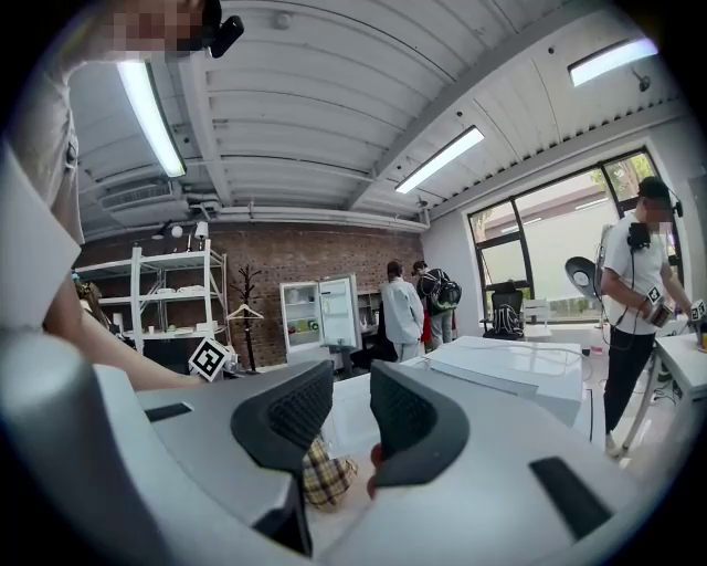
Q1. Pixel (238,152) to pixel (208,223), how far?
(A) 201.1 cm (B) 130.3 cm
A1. B

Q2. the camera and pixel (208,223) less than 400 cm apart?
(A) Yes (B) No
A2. A

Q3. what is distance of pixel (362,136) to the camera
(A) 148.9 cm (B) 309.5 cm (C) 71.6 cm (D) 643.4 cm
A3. A

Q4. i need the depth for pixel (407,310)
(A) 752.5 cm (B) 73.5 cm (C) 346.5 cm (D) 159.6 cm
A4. D

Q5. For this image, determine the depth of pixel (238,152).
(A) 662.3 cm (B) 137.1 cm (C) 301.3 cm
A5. B

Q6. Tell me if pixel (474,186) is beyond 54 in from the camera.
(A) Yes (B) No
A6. A

